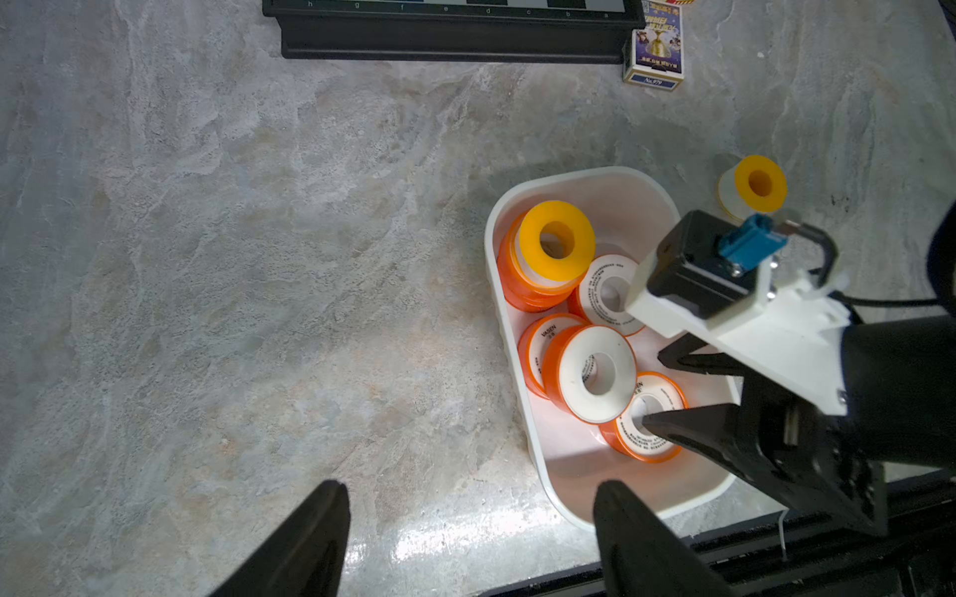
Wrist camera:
If the end effector travels 300 millimeters straight along where it's pointed, does it stop short of the sealing tape at x=595, y=301?
Answer: Nope.
Could you estimate how far the white storage box at x=625, y=204 is from the fingertips of the gripper? Roughly is fine. Answer in a sentence.
Answer: Distance from the claw tips to the white storage box at x=625, y=204 is estimated at 284 millimeters.
gripper has to go right for the sealing tape at x=595, y=301?
Answer: Yep.
